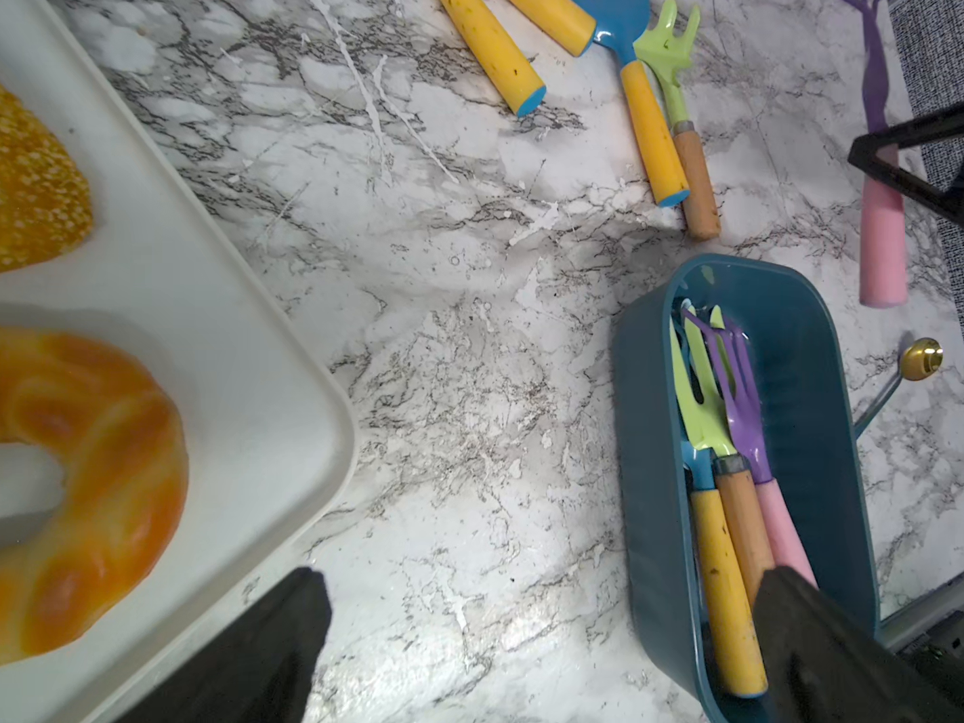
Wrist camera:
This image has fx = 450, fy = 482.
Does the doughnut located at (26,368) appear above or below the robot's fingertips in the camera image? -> Above.
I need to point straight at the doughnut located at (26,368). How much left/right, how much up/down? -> 17.0 centimeters to the left; 0.9 centimeters up.
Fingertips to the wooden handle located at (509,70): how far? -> 27.0 centimeters.
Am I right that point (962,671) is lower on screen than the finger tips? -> Yes.
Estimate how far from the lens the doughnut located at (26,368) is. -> 15.1 centimeters.
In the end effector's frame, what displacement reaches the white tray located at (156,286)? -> 15.8 centimeters to the left; 1.7 centimeters up; 11.5 centimeters forward.
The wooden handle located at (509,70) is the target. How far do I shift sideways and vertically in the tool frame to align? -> 1.5 centimeters to the left; 9.5 centimeters up.
